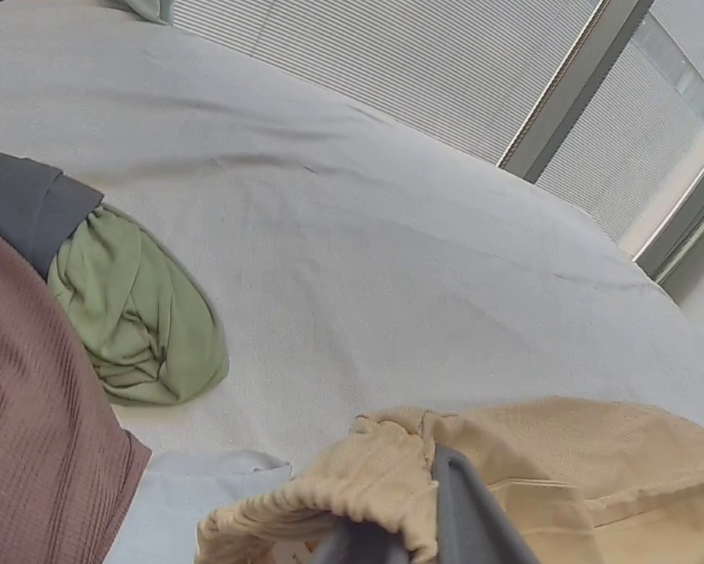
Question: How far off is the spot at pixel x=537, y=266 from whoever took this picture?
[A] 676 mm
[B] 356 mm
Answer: A

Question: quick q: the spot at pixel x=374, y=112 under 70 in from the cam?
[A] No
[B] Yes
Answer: B

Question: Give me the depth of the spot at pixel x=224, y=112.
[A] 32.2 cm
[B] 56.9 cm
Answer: B

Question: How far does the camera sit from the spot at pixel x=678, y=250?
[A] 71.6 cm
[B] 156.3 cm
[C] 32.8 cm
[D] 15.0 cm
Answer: B

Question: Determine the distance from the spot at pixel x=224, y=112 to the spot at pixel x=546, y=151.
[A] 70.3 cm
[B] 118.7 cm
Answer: B

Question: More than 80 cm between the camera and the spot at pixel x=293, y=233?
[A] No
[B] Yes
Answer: A

